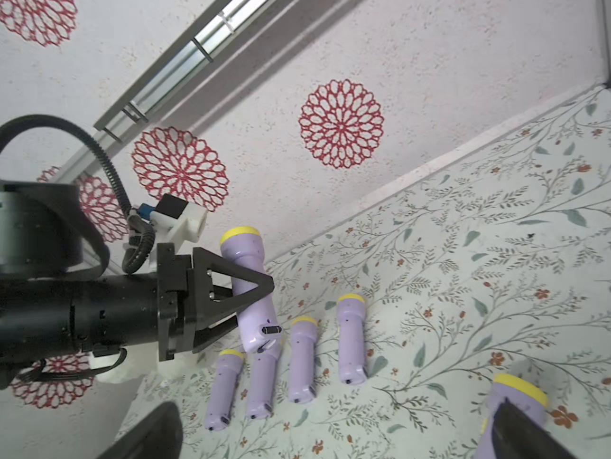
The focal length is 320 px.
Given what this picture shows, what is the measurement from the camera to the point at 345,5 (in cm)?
55.2

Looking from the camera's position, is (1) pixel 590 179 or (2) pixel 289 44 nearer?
(1) pixel 590 179

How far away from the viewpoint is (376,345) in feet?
1.46

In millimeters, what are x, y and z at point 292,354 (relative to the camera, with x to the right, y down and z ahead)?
(-18, 182, 495)

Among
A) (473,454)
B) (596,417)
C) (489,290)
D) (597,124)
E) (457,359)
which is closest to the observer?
(596,417)

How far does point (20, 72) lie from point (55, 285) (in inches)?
24.26

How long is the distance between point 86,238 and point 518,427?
28.2cm

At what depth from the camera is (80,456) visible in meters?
0.73

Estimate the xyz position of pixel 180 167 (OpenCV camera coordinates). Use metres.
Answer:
(-0.271, -0.127, 0.741)

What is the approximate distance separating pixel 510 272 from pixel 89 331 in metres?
0.45

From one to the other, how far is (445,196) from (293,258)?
1.191 ft

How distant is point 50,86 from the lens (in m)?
0.67

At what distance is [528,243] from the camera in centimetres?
39.5

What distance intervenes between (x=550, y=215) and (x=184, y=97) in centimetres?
65.3

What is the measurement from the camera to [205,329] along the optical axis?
0.31 metres

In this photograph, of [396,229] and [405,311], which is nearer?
[405,311]

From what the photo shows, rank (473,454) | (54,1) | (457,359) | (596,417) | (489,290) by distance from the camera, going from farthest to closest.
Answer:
(54,1)
(489,290)
(457,359)
(473,454)
(596,417)

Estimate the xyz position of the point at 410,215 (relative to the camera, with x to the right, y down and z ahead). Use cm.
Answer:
(20.1, -2.4, 58.7)

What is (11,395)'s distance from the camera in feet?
2.29

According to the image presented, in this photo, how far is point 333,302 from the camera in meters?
0.57

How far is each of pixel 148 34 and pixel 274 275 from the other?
0.49 meters

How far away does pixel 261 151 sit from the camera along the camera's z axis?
698mm

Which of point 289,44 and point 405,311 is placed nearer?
point 405,311
